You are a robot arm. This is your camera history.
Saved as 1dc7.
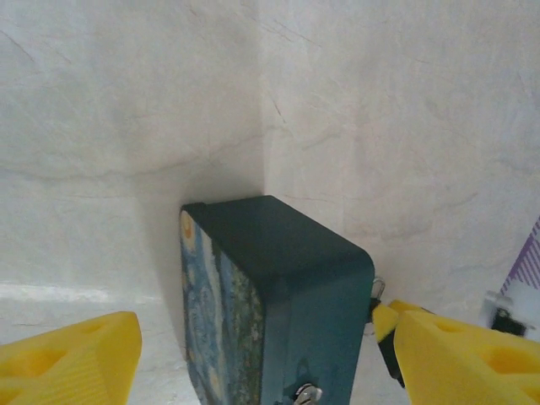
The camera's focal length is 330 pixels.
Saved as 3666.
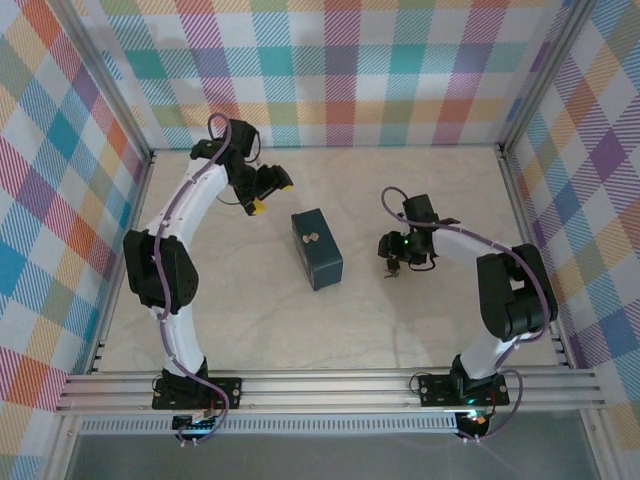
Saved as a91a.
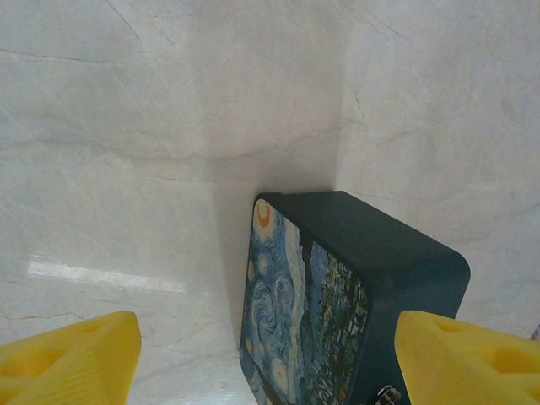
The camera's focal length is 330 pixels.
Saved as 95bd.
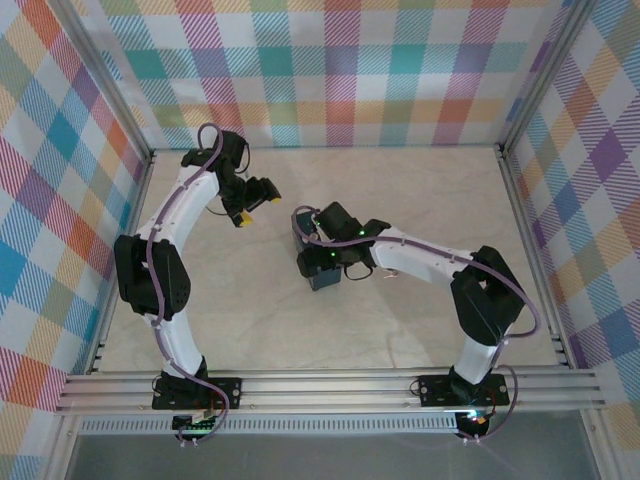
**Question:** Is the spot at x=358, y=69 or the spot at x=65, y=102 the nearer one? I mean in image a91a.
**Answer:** It looks like the spot at x=65, y=102 is nearer.

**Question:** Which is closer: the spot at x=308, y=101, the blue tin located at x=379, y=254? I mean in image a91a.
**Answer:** The blue tin located at x=379, y=254 is the nearer one.

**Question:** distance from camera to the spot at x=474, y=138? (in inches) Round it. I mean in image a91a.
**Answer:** Looks like 13 inches.

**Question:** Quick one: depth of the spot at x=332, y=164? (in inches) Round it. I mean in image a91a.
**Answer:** Looks like 11 inches.

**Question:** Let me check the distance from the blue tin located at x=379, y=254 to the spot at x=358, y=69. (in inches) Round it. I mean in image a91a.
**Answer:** Best guess: 6 inches.

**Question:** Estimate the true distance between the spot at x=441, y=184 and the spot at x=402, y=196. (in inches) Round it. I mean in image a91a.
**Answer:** Somewhere around 2 inches.

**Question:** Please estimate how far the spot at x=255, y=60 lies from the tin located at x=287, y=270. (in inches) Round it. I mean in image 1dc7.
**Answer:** Estimated: 6 inches.

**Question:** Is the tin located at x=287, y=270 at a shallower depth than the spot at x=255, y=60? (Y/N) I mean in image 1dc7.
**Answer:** Y

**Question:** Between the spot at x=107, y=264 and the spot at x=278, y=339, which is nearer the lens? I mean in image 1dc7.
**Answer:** The nearer one is the spot at x=278, y=339.

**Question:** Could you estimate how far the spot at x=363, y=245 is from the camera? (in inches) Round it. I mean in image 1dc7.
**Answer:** Its depth is about 15 inches.

